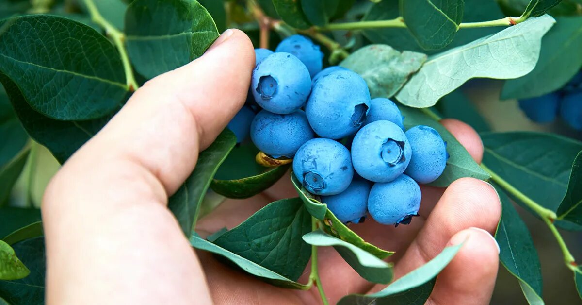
The length of the blueberry cluster at pixel x=338, y=134 is about five centimetres.
The blueberry cluster at pixel x=338, y=134 lies at a distance from the green leaf at pixel x=477, y=61 of about four centimetres.
